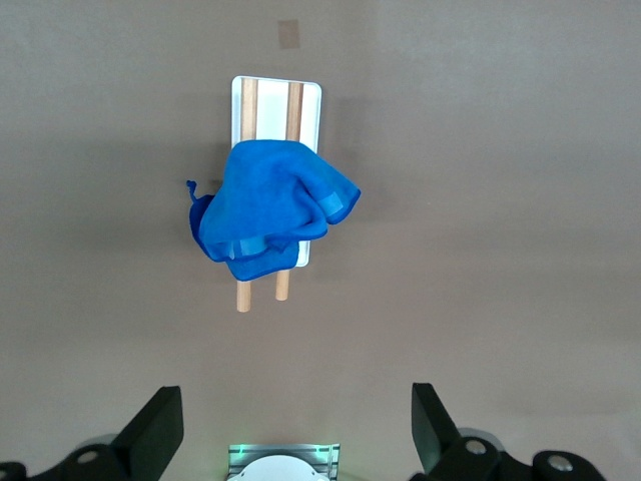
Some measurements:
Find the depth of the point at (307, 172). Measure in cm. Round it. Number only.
36
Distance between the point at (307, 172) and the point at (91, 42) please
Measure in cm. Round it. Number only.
31
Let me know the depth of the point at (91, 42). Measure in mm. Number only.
437
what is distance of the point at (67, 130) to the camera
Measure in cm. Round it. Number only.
47
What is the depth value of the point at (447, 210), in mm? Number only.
540
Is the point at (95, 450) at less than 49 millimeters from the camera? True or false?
False
